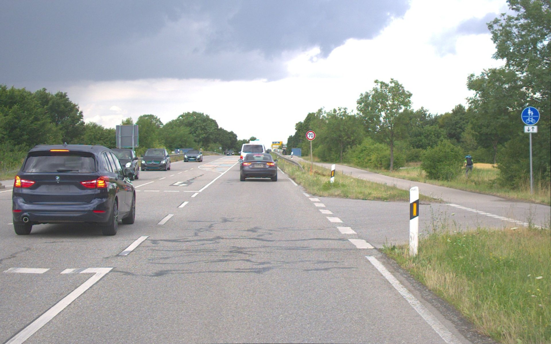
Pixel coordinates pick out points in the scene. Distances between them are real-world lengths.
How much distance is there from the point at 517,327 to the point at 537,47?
2680 centimetres

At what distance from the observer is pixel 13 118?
63609mm

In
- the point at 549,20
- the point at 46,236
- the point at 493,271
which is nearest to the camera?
the point at 493,271

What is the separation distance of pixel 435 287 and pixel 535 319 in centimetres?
307

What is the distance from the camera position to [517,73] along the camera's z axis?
1309 inches

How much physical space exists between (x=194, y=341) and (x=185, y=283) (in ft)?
11.6

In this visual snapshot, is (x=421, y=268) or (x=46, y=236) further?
(x=46, y=236)

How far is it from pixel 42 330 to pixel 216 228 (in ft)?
36.0

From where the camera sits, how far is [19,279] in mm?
11643

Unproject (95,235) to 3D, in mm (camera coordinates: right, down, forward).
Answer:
(-3193, 1199, 17646)

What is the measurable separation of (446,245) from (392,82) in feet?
182

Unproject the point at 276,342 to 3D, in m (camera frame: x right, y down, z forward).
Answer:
(0.03, 1.41, 8.02)

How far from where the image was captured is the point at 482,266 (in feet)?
37.3

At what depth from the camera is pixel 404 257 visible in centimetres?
1397

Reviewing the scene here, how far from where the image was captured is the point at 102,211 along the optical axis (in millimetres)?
16928

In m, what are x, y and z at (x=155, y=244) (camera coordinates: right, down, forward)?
(-1.93, 1.24, 16.03)

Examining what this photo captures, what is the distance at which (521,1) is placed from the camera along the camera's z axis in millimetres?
34185

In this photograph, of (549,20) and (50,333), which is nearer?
(50,333)

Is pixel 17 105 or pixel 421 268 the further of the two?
pixel 17 105

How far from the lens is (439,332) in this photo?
8406 mm

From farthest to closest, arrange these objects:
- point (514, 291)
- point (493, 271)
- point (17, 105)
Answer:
point (17, 105), point (493, 271), point (514, 291)

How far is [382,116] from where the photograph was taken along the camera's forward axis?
223ft

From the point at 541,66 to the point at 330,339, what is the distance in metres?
26.3
